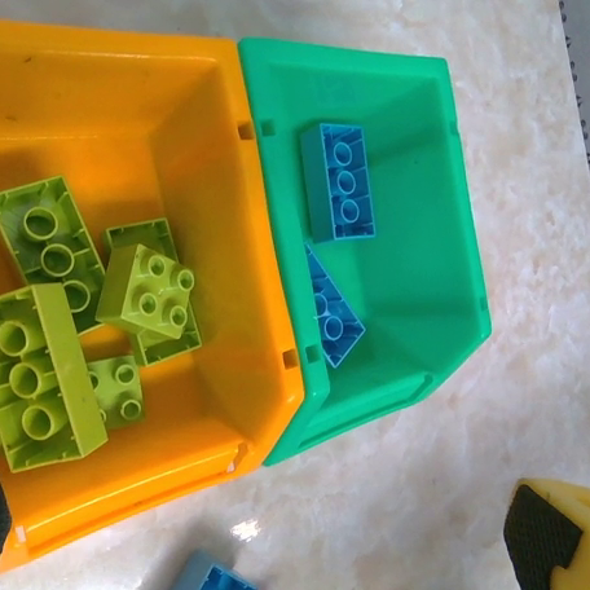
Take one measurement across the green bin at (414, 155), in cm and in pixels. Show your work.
True span ≈ 18.4 cm
Opposite edges: (356, 49), (379, 417)
Span in pixels = √((379 - 356)² + (417 - 49)²) = 369 px
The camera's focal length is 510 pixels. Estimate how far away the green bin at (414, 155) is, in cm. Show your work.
Depth = focal length × true span / span in pixels = 510 × 18.4 / 369 = 25.4 cm
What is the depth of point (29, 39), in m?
0.153
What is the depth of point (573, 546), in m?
0.076
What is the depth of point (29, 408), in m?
0.184
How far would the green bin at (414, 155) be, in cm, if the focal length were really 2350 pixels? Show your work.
Depth = focal length × true span / span in pixels = 2350 × 18.4 / 369 = 117.2 cm
